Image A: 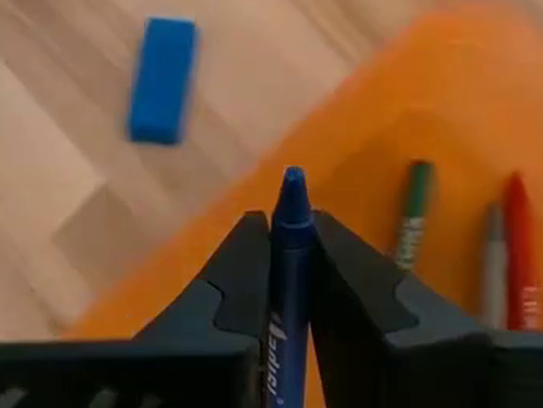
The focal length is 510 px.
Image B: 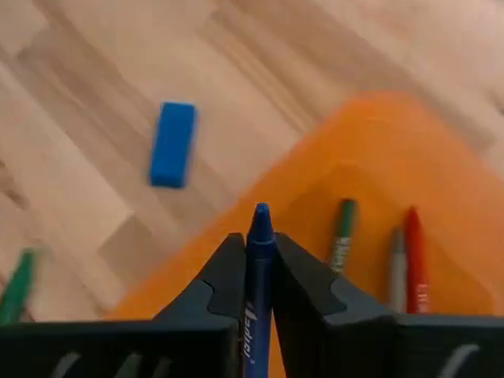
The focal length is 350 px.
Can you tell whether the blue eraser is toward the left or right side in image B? left
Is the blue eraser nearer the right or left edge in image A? left
